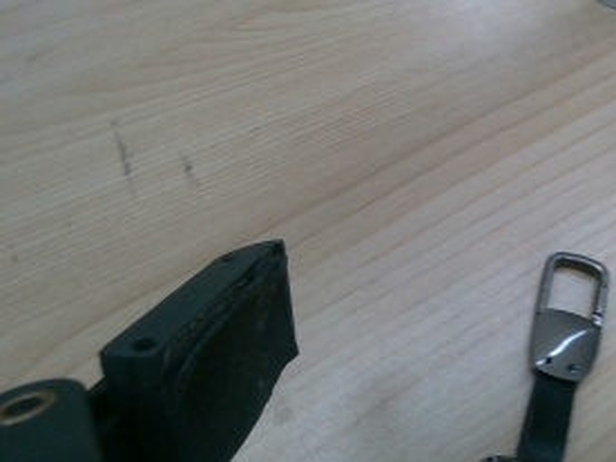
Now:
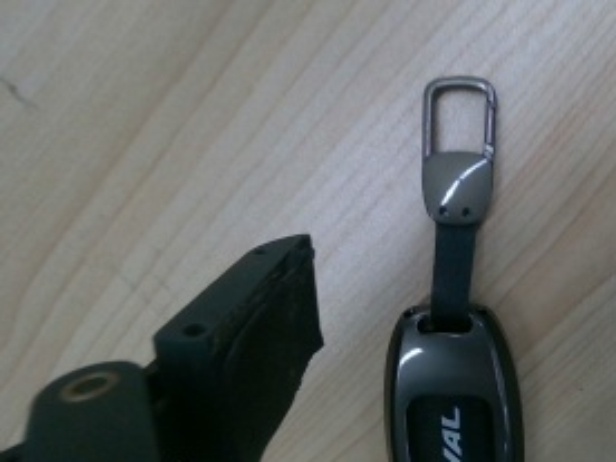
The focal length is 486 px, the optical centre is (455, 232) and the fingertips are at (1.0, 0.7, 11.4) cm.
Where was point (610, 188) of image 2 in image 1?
out of view
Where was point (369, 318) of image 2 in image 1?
out of view
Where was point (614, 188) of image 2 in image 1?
out of view
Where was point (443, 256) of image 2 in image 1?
[540, 407]
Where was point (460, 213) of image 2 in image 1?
[565, 368]
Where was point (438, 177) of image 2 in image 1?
[549, 331]
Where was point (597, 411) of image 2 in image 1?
out of view
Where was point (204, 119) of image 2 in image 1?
[340, 232]
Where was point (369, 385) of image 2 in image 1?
out of view
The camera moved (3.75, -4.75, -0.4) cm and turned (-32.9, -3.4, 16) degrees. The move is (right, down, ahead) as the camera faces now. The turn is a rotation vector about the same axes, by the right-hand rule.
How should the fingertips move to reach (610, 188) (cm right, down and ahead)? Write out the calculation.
Match in image 1: out of view, so can't triangulate
Estimated depth ≈ 14.4 cm
Right of the camera = (x - centre x) × depth / focal length = (610 - 455) × 14.4 / 486 = 4.6 cm
Down from the camera = (y - centre y) × depth / focal length = (188 - 232) × 14.4 / 486 = -1.3 cm
Offset = (right, down, depth) - fingertips = (4.6, -1.3, 14.4) - (1.0, 0.7, 11.4) = (3.6, -2.0, 3.0) cm
If I closed now, would that point be between the fingertips? no
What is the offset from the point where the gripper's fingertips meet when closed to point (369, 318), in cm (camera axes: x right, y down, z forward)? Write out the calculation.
Match in image 1: out of view, so can't triangulate
Estimated depth ≈ 15.8 cm
Right of the camera = (x - centre x) × depth / focal length = (369 - 455) × 15.8 / 486 = -2.8 cm
Down from the camera = (y - centre y) × depth / focal length = (318 - 232) × 15.8 / 486 = 2.8 cm
Offset = (right, down, depth) - fingertips = (-2.8, 2.8, 15.8) - (1.0, 0.7, 11.4) = (-3.8, 2.1, 4.4) cm
If I closed now, would that point be between the fingertips? no
